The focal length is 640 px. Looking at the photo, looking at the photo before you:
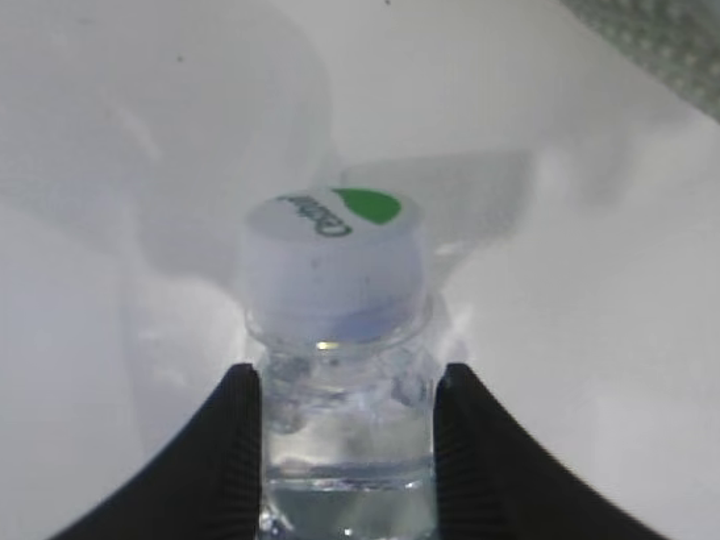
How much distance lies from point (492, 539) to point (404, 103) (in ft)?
0.271

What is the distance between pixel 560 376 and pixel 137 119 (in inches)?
4.54

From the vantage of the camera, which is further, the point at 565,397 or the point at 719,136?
the point at 565,397

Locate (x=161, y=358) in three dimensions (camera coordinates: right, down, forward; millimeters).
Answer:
(-45, 20, 146)

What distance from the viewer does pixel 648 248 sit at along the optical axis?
0.500 feet

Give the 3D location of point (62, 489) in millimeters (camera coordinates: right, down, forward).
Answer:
(-71, 52, 156)

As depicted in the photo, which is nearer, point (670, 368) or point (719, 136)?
point (719, 136)

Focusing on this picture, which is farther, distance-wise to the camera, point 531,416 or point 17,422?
point 531,416

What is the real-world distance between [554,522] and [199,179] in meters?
0.092

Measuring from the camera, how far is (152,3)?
116mm

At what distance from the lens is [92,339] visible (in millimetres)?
142

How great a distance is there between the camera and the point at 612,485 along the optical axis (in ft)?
0.594

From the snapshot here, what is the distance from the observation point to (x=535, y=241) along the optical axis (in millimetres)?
147

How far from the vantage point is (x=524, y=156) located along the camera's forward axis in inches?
5.45

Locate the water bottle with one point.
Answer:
(342, 391)

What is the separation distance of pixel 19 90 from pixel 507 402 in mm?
129

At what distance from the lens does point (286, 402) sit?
5.31 inches

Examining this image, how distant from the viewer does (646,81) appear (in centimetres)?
13.6
